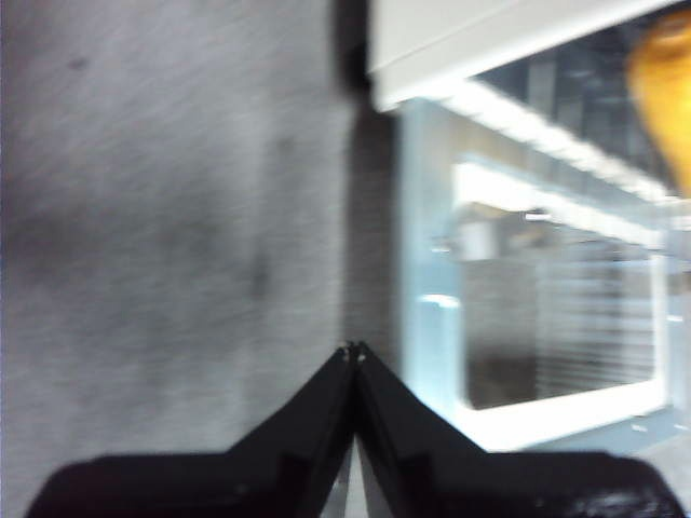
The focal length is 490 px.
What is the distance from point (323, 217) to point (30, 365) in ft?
0.372

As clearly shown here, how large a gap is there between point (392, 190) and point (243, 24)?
0.094m

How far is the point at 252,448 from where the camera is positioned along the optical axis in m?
0.079

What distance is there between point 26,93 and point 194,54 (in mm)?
56

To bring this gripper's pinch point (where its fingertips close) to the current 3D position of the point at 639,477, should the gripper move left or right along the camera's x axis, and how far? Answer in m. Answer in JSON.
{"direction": "right", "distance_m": 0.030}

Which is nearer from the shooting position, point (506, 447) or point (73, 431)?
point (73, 431)

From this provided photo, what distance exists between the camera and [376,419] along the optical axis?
0.090m

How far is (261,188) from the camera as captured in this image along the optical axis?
0.188 metres

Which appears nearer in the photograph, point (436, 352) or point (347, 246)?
point (436, 352)

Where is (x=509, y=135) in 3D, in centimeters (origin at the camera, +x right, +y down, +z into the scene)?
(7.2, -5.8, 22.8)

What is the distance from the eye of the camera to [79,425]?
145 millimetres

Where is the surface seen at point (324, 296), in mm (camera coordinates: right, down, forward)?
(-12, 15, 204)

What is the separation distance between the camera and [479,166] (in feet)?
0.715

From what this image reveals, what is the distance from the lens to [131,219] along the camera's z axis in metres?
0.158

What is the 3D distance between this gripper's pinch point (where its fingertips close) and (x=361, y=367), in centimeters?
1.2

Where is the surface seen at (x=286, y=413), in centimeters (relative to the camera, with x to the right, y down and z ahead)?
(-1.3, 2.9, 9.1)

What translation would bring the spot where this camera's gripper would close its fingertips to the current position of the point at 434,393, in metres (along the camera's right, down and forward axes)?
(0.029, 0.020, 0.058)

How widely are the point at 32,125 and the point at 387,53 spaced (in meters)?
0.116

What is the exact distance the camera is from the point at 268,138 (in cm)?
19.1

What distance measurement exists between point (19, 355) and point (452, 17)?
0.532 ft

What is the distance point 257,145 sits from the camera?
18.8 cm

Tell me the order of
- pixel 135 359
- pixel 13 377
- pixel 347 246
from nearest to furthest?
pixel 13 377 < pixel 135 359 < pixel 347 246

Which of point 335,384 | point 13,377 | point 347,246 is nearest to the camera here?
point 335,384

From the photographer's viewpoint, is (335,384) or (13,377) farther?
(13,377)

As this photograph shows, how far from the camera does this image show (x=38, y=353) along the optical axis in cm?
14.0

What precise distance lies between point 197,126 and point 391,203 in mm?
95

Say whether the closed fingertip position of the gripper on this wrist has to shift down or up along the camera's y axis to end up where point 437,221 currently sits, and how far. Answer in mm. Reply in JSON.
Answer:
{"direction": "up", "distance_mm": 45}
